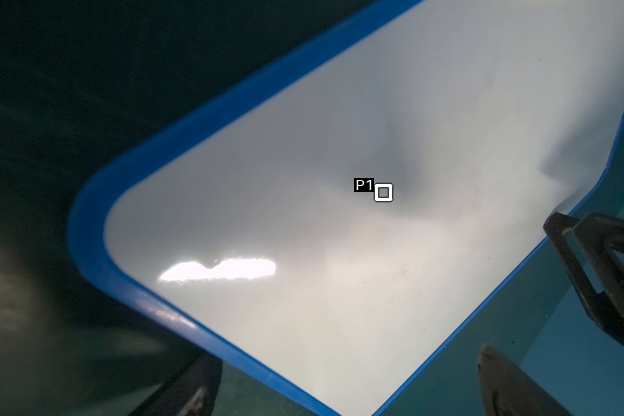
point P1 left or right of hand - right
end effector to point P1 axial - 3.1 centimetres
